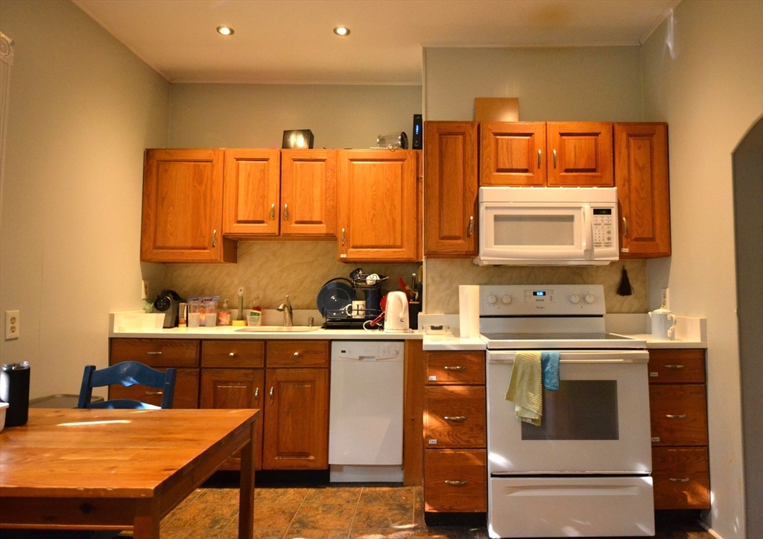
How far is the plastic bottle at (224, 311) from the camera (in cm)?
320.3
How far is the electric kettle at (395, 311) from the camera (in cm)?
277.1
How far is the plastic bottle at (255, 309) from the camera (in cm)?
317.8
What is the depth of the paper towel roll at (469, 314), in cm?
240.6
